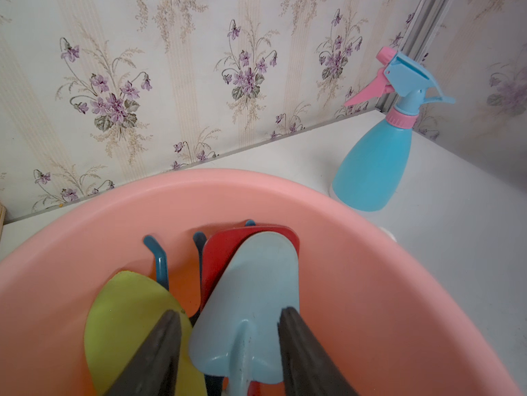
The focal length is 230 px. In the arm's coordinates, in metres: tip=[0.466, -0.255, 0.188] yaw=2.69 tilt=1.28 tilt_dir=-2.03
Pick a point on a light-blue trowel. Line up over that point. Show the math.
Light-blue trowel: at (234, 339)
Spot straight below the gripper: (229, 357)
Offset right in the image ≈ 0.003 m
Offset up in the image ≈ 0.008 m
Image right, in the arm's axes = (cos(yaw), sin(yaw)) = (cos(2.69), sin(2.69)) = (-0.900, 0.436)
Image up, in the arm's axes = (-sin(yaw), cos(yaw)) = (-0.436, -0.900)
Move = offset right · image right + offset up · image up = 0.003 · (-0.900, 0.436) + 0.008 · (-0.436, -0.900) = (-0.006, -0.006) m
New position = tip + move = (0.466, -0.255) + (-0.006, -0.006) = (0.460, -0.261) m
Distance to move = √((-0.006)² + (-0.006)²) = 0.008 m
Lined up to begin with (within 0.02 m)? 0.008 < 0.02, so yes
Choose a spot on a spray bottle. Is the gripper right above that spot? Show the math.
Spray bottle: at (370, 171)
Spot straight below the gripper: (229, 357)
Offset right in the image ≈ 0.193 m
Offset up in the image ≈ 0.206 m
Image right, in the arm's axes = (cos(yaw), sin(yaw)) = (cos(2.69), sin(2.69)) = (-0.900, 0.436)
Image up, in the arm's axes = (-sin(yaw), cos(yaw)) = (-0.436, -0.900)
Move = offset right · image right + offset up · image up = 0.193 · (-0.900, 0.436) + 0.206 · (-0.436, -0.900) = (-0.264, -0.101) m
New position = tip + move = (0.466, -0.255) + (-0.264, -0.101) = (0.202, -0.356) m
Distance to move = √((-0.264)² + (-0.101)²) = 0.283 m
Lined up (within 0.02 m)? 0.283 ≥ 0.02, so no
